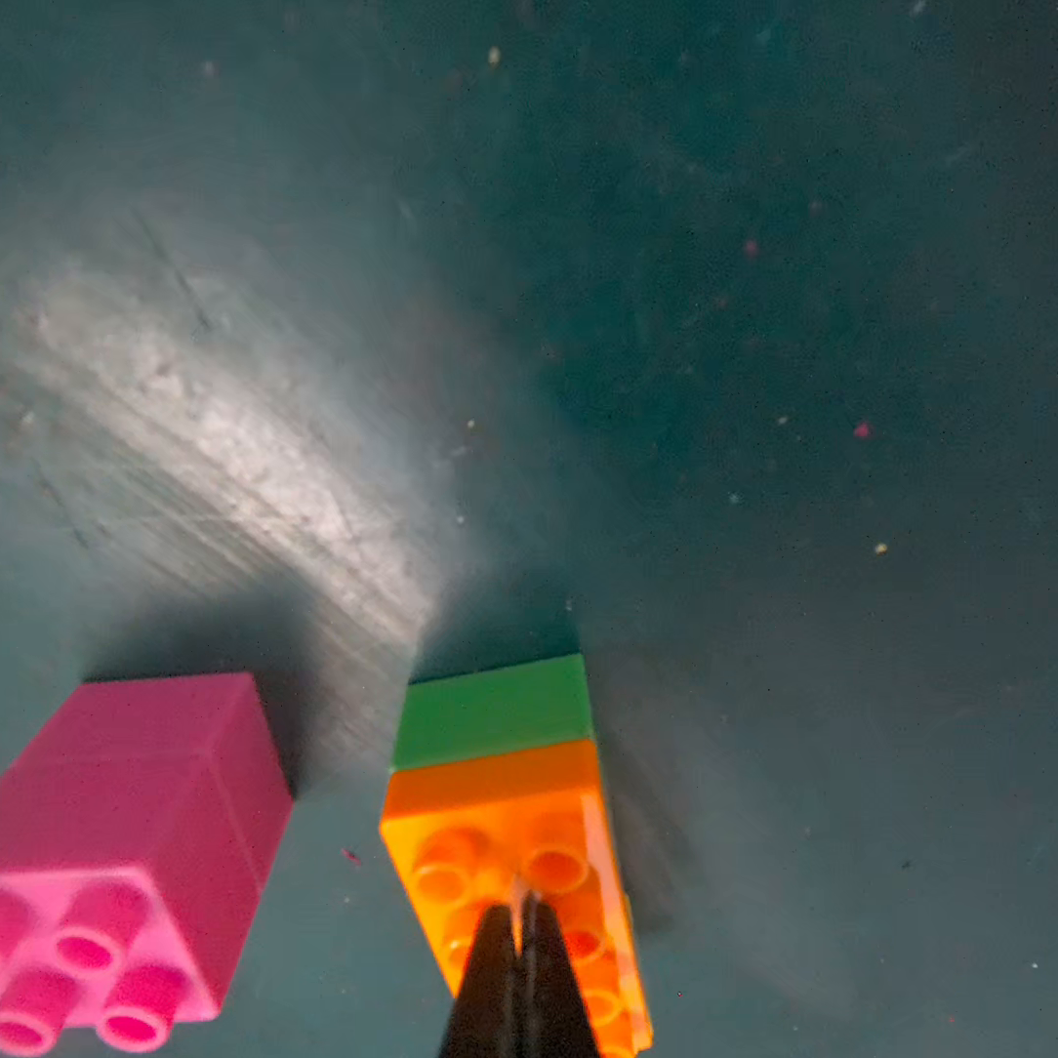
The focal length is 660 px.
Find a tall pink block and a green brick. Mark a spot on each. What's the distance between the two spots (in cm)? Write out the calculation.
Tall pink block: pixel (92, 887), depth ≈ 8.5 cm
Green brick: pixel (515, 709), depth ≈ 10.5 cm
Gap across the image ≈ 5.9 cm
Depth gap = 10.5 - 8.5 = 2.0 cm
Straight-line distance = sqrt(gap across the image^2 + depth gap^2) = sqrt(5.9^2 + 2.0^2) = 6.2 cm
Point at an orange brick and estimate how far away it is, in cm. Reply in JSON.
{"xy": [496, 826], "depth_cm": 9.2}
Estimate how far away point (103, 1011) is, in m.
0.091
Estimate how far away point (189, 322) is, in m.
0.093
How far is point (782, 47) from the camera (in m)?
0.080
